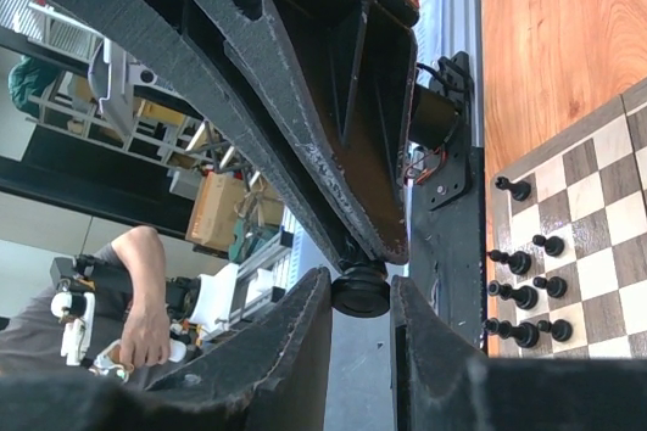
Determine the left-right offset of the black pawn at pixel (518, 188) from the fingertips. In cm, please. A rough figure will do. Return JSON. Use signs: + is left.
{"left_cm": -12}
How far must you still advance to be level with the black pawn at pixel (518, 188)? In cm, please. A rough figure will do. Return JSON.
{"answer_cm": 22}
